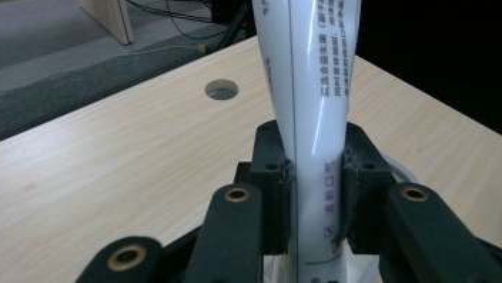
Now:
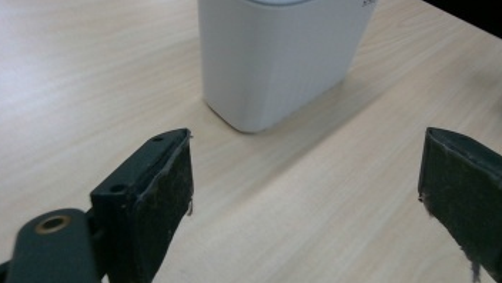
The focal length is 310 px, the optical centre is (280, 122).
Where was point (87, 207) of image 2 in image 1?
out of view
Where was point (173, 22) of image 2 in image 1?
[190, 193]
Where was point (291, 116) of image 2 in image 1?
out of view
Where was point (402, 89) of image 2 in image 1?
hidden
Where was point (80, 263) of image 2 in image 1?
on the gripper
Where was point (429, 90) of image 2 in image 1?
hidden
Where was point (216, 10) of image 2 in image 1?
out of view
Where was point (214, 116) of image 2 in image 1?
out of view
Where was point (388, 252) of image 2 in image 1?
out of view
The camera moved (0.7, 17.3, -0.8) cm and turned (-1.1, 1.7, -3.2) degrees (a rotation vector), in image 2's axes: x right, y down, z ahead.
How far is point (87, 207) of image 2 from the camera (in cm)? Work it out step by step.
In image 1: out of view, so can't triangulate
Depth ≈ 18.3 cm
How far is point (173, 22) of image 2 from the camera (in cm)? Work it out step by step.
In image 1: (190, 193)
Lens distortion: small
With the camera's turn undone = (190, 193) rotated by (1.1, -1.7, 3.2) degrees = (177, 182)
Parallax in y = 182 - 22 = 160 px
Pixels from centre = 182 - 122 = 60 px
Depth = (focal length · move down - pixels from centre · move ahead) / parallax = (310 · 17.3 - 60 · (-0.8)) / 160 = (5363 - (-48)) / 160 = 5411 / 160 = 33.8 cm
